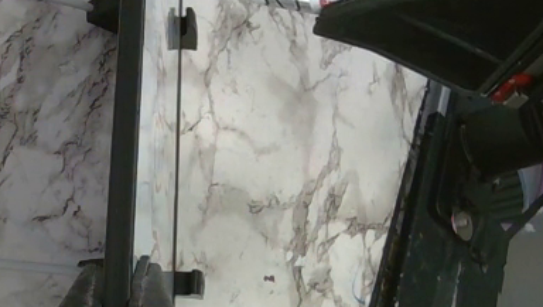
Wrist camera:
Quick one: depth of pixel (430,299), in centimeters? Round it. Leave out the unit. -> 51
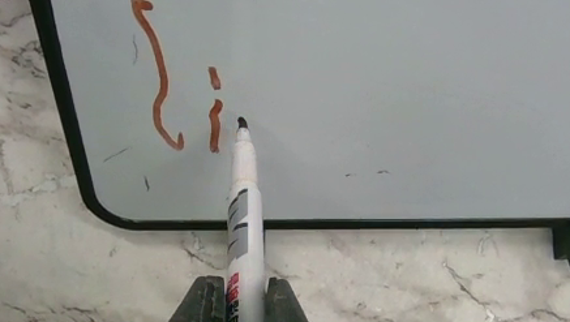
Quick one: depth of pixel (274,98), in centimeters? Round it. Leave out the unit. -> 20
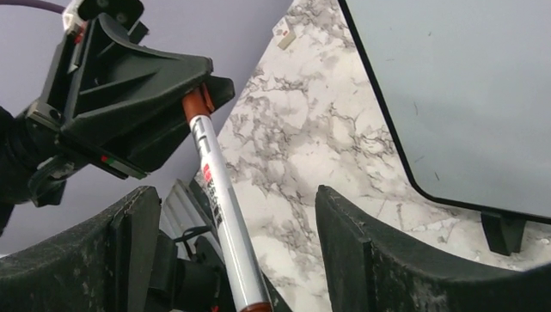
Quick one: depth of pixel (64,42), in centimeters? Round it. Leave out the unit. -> 23
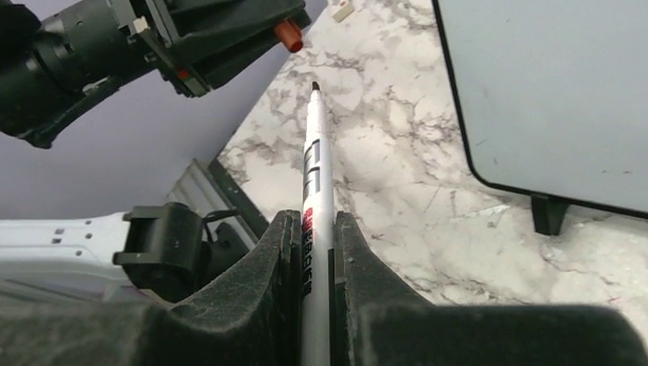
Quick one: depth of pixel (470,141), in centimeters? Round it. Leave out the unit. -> 36
